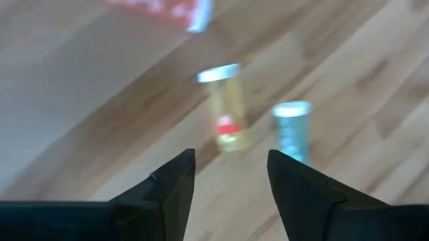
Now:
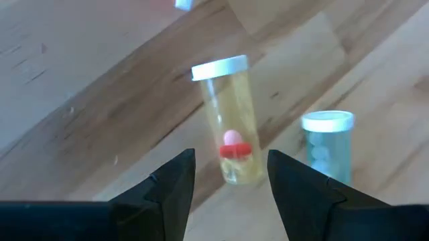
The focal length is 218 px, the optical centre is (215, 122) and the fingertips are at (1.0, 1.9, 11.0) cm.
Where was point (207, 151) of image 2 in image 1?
[208, 130]
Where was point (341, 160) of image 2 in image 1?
[302, 136]
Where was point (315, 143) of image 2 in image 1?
[284, 125]
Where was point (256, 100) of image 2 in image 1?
[245, 94]
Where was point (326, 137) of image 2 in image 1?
[291, 120]
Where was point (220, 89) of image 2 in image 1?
[218, 87]
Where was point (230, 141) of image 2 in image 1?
[226, 123]
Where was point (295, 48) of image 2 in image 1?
[272, 57]
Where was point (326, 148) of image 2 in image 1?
[292, 128]
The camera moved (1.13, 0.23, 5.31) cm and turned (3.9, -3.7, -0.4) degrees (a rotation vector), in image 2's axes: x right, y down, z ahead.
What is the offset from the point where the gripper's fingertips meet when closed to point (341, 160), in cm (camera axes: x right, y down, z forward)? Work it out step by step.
Same point in image 1: (302, 136)
Lens distortion: small
Without the rotation = (302, 136) rotated by (-3.9, 3.7, 0.4) degrees = (319, 152)
Disparity in x = 319 − 341 = -22 px
Pixels from centre = 319 − 215 = 104 px
Depth = (focal length × move right − pixels from centre × move ahead) ÷ disparity = (218 × 1.13 − 104 × 5.31) ÷ (-22) = (246.34 − 552.24) ÷ (-22) = -305.9 ÷ (-22) = 13.9 cm
Right of the camera = (x − centre x) × depth ÷ focal length = (341 − 215) × 13.9 ÷ 218 = 8.0 cm
Down from the camera = (y − centre y) × depth ÷ focal length = (160 − 122) × 13.9 ÷ 218 = 2.4 cm
Offset = (right, down, depth) − fingertips = (8.0, 2.4, 13.9) − (1.0, 1.9, 11.0) = (7.0, 0.5, 2.9) cm
Between the fingers? no
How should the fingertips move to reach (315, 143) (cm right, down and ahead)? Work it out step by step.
Same point in image 1: (284, 125)
Lens distortion: small
Without the rotation = (284, 125) rotated by (-3.9, 3.7, 0.4) degrees = (300, 141)
Disparity in x = 300 − 315 = -15 px
Pixels from centre = 300 − 215 = 85 px
Depth = (focal length × move right − pixels from centre × move ahead) ÷ disparity = (218 × 1.13 − 85 × 5.31) ÷ (-15) = (246.34 − 451.35) ÷ (-15) = -205.01 ÷ (-15) = 13.7 cm
Right of the camera = (x − centre x) × depth ÷ focal length = (315 − 215) × 13.7 ÷ 218 = 6.3 cm
Down from the camera = (y − centre y) × depth ÷ focal length = (143 − 122) × 13.7 ÷ 218 = 1.3 cm
Offset = (right, down, depth) − fingertips = (6.3, 1.3, 13.7) − (1.0, 1.9, 11.0) = (5.3, -0.6, 2.7) cm
Between the fingers? no
